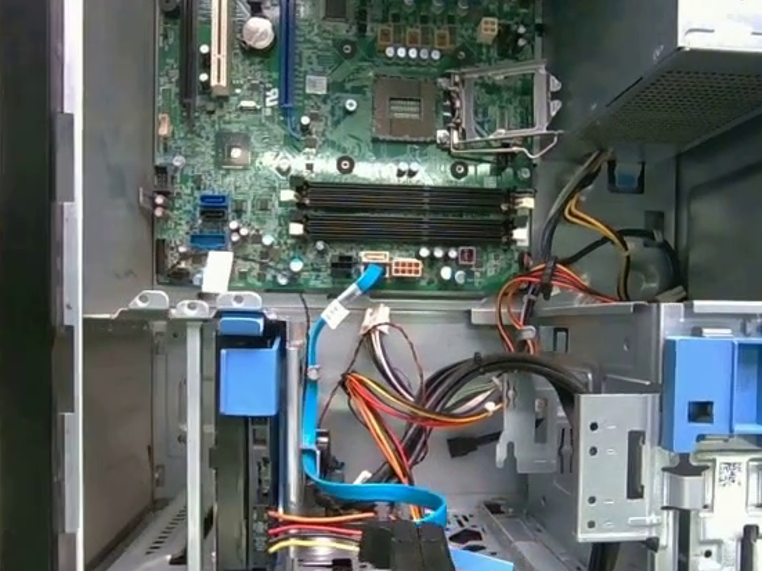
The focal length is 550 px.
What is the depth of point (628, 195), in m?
0.381
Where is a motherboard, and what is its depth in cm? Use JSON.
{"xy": [339, 134], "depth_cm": 35.3}
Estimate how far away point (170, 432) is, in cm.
36.1
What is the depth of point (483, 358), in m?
0.324
